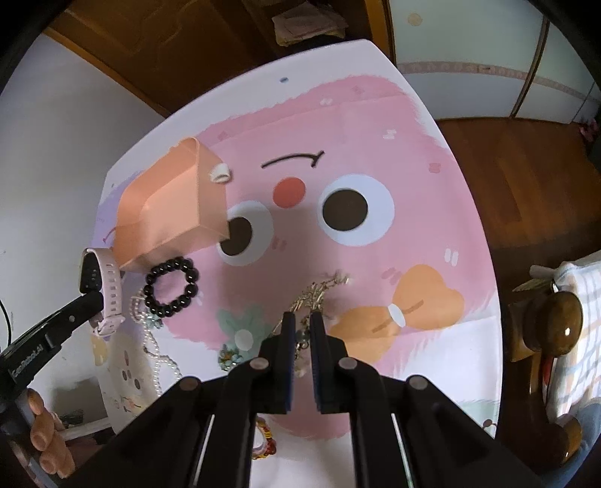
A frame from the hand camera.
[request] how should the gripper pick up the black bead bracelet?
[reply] Pinch a few beads on one side gently and lift slowly so the cord isn't stretched.
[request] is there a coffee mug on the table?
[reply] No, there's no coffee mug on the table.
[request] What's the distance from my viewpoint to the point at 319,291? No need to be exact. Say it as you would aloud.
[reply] One hundred eighty-nine millimetres
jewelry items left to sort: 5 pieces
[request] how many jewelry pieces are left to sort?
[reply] There are 5 pieces left to sort.
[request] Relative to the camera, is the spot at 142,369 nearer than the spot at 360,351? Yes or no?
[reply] No
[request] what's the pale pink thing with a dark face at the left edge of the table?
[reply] A smartwatch.
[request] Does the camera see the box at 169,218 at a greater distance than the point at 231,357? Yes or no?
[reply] Yes
